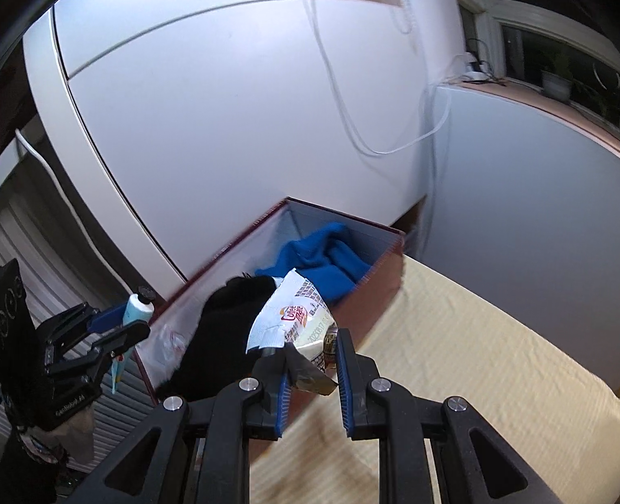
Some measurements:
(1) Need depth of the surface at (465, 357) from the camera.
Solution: The range from the camera to the surface at (465, 357) is 0.23 m.
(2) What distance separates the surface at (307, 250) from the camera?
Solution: The surface at (307, 250) has a depth from the camera of 0.29 m.
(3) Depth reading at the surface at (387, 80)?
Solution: By my estimate, the surface at (387, 80) is 0.37 m from the camera.
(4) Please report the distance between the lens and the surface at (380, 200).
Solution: The depth at the surface at (380, 200) is 0.52 m.
